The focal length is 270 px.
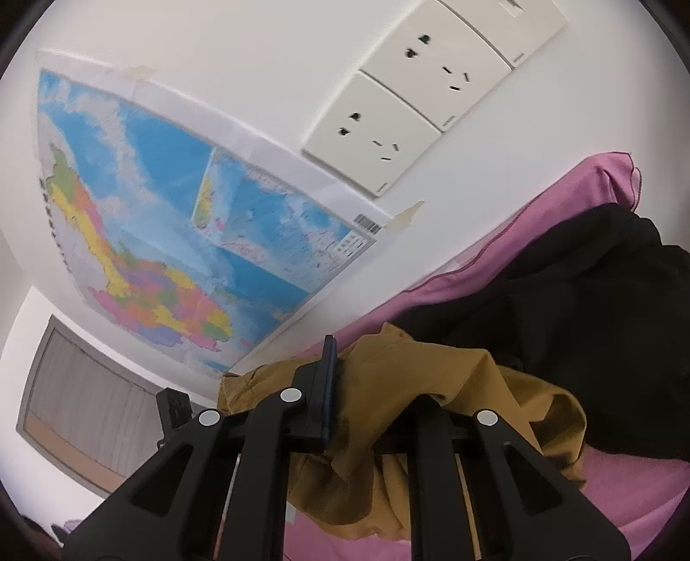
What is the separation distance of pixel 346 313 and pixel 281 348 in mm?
209

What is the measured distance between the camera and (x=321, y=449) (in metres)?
0.064

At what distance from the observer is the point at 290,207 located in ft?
0.840

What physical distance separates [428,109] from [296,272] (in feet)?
0.789

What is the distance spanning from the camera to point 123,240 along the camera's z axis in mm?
316

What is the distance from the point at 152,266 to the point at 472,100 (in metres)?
0.484

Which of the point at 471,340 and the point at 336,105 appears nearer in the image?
the point at 336,105

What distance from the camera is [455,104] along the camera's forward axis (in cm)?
15.5

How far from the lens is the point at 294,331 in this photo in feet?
1.478

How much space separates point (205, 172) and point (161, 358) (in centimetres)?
93.7

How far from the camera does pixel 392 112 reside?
0.170 m

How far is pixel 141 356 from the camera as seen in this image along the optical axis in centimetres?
93.0

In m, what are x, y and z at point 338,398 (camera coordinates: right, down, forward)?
(-0.002, 0.042, 0.086)

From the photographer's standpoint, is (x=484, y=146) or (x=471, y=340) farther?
(x=471, y=340)

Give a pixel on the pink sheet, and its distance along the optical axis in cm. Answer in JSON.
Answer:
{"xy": [539, 225], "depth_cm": 19.8}

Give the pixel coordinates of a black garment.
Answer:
(582,337)

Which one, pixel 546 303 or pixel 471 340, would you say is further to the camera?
pixel 471 340

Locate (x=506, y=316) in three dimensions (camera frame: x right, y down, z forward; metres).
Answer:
(0.145, 0.032, 0.200)

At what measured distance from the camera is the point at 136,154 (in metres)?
0.204
